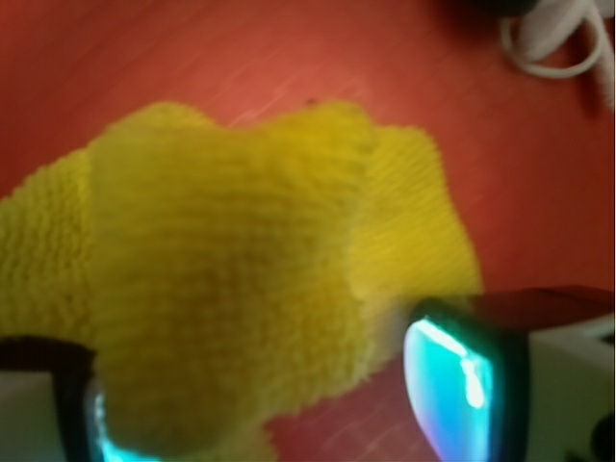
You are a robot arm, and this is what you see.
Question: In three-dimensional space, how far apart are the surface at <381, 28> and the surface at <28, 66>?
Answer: 77 mm

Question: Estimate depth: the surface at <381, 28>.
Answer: 67 mm

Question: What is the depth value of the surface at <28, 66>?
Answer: 62 mm

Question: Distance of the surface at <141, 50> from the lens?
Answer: 64 mm

